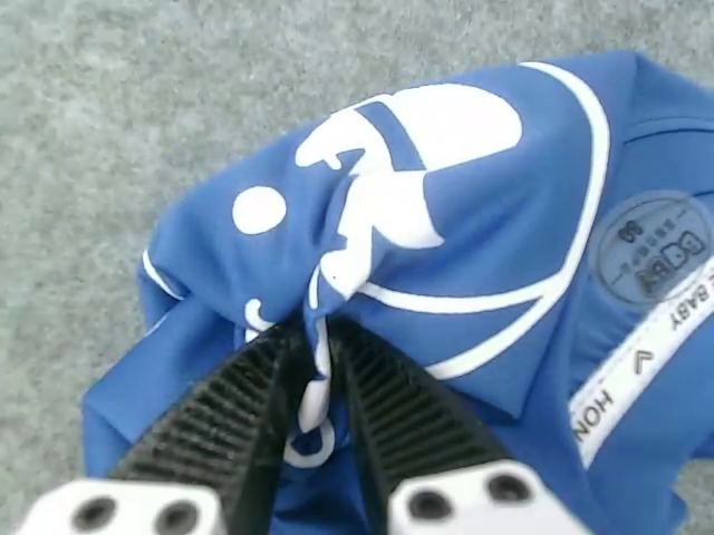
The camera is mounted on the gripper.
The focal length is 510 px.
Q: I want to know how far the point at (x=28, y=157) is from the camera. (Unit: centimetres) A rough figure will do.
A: About 12 cm from the camera.
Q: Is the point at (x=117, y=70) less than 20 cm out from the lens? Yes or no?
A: yes
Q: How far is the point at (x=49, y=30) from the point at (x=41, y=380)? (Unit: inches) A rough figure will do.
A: Just about 3 in.
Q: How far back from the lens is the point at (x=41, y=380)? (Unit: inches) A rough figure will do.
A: Maybe 5 in.
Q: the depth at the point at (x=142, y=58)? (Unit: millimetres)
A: Close to 126 mm.
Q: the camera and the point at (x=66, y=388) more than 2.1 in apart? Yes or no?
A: yes
